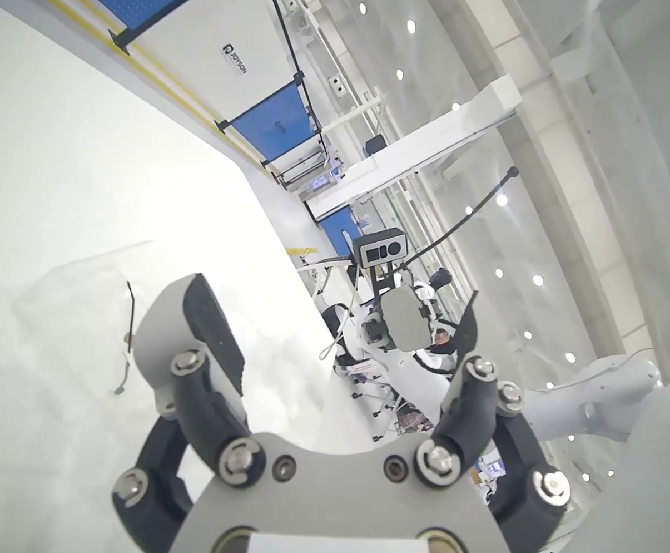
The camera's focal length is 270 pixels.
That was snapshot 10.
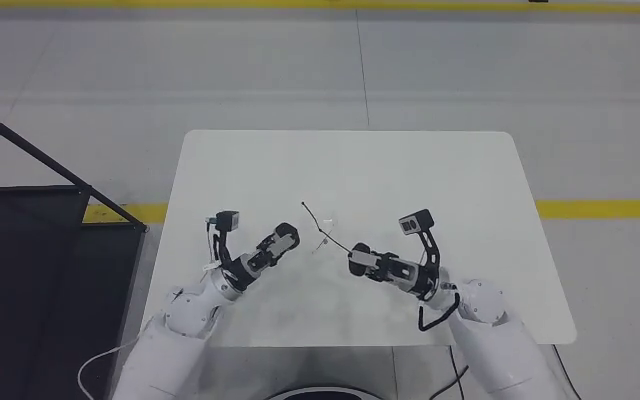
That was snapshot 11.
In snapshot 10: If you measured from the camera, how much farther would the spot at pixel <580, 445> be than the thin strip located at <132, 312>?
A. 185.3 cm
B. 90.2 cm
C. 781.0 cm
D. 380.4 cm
D.
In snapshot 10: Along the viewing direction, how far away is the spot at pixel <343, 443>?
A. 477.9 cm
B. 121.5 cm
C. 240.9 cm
C.
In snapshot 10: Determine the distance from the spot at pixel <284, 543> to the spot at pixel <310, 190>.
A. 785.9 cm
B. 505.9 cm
B.
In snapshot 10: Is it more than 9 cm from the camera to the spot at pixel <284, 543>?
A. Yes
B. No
B.
